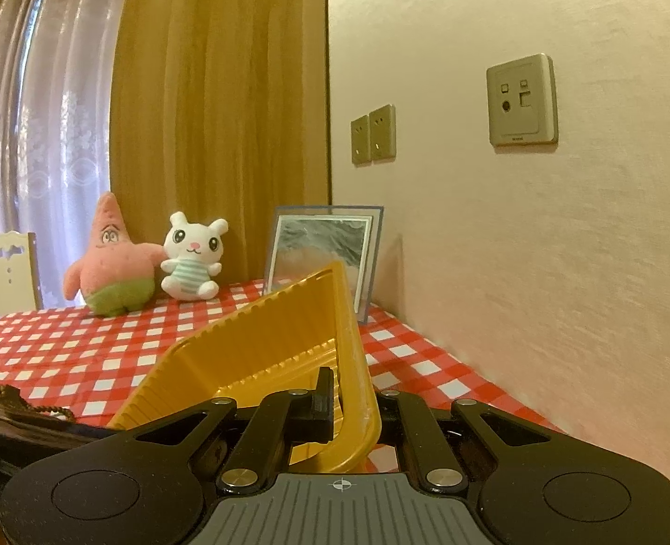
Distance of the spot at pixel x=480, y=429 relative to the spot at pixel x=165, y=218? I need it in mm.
about 765 mm
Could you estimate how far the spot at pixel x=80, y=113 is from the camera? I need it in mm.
about 1202 mm
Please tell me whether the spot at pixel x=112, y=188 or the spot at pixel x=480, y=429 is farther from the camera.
the spot at pixel x=112, y=188
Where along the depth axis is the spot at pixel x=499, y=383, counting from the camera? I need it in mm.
about 341 mm
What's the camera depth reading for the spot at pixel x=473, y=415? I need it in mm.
about 77 mm
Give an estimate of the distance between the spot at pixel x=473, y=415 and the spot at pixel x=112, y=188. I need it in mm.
about 804 mm
